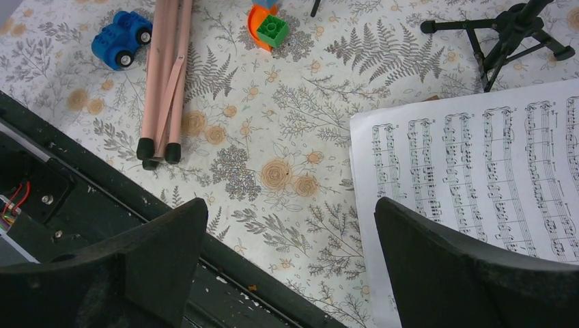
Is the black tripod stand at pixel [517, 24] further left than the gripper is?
No.
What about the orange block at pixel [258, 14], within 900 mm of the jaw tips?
Yes.
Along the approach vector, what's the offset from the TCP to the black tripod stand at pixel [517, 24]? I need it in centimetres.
20.6 cm.
